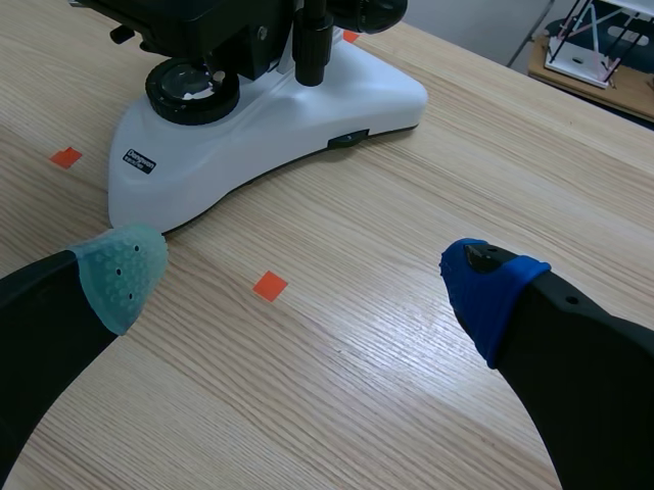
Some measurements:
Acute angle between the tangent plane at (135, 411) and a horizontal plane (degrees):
0
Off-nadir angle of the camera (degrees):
31
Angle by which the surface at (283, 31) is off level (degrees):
82
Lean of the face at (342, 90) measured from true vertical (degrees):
74
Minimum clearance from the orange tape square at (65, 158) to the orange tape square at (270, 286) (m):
0.196
